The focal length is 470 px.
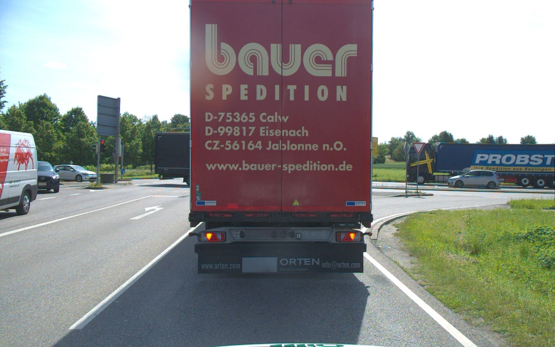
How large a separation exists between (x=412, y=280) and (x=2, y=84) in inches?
1294

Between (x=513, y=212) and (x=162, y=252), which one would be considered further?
(x=513, y=212)

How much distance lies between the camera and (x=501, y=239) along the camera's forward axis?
12080 mm

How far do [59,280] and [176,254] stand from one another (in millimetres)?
2354

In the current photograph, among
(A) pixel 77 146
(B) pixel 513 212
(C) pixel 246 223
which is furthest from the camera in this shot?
(A) pixel 77 146

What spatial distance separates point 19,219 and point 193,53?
9684 millimetres

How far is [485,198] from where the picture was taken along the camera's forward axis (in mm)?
27686

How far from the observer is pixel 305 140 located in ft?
21.7

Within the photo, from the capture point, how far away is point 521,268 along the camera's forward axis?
800cm

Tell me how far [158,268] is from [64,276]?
1.31 m

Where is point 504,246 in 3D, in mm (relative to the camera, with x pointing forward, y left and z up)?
(11128, -5304, -1719)

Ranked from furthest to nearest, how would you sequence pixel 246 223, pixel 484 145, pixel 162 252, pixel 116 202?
1. pixel 484 145
2. pixel 116 202
3. pixel 162 252
4. pixel 246 223

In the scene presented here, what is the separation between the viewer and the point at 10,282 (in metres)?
6.18

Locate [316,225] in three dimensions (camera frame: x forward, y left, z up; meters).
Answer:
(8.59, -0.64, -0.96)

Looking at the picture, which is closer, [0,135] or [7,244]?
[7,244]

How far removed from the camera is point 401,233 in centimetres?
1155

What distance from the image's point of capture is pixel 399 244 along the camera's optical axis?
1020 cm

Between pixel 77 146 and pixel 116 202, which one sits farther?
pixel 77 146

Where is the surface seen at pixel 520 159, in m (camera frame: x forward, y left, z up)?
(44.03, -22.50, 0.97)

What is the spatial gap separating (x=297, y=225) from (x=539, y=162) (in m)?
42.1

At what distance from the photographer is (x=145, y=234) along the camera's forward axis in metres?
10.6

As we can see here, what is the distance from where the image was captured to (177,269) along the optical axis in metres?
6.86

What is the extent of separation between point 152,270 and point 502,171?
44.1 meters
